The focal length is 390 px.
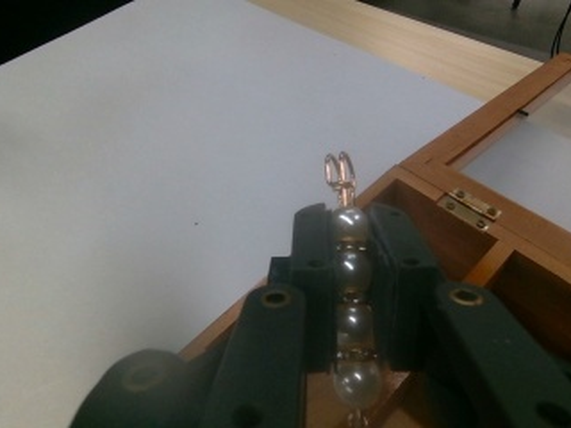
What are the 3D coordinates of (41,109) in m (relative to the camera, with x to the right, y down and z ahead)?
(-0.236, -0.102, 0.391)

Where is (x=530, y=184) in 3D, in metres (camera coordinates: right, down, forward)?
(0.154, -0.018, 0.232)

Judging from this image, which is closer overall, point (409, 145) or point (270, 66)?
point (409, 145)

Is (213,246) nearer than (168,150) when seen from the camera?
Yes

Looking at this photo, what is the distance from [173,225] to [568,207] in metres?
0.248

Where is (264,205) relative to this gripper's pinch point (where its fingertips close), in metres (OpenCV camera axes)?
(-0.030, -0.012, 0.153)

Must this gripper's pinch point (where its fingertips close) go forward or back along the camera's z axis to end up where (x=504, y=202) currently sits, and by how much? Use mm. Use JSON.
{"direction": "forward", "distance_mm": 64}

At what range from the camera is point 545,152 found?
245mm

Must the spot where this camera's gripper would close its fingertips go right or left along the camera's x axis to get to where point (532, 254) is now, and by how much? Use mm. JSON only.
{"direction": "right", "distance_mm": 86}

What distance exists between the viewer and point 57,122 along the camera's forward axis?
0.372 meters

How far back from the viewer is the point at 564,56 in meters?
0.269

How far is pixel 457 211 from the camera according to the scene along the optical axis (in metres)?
0.175

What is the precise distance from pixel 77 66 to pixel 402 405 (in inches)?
17.74

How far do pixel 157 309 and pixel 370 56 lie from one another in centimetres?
27.4

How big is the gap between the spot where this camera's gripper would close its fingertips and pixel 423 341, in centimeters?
4.5

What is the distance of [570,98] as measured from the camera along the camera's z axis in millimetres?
256

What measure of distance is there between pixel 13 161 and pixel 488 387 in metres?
0.402

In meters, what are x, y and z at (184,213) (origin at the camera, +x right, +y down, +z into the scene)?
(-0.069, -0.001, 0.274)

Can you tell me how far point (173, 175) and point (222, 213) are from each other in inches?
2.31

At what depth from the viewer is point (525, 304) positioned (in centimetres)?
16.7

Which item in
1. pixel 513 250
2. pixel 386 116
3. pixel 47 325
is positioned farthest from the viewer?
pixel 386 116

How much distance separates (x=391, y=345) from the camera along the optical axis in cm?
7.3

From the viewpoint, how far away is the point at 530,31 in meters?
1.428

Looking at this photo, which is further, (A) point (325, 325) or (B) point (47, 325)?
(B) point (47, 325)

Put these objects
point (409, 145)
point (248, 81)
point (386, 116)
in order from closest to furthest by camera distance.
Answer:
point (409, 145) → point (386, 116) → point (248, 81)

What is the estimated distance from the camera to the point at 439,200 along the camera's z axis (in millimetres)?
180

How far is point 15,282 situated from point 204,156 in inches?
5.95
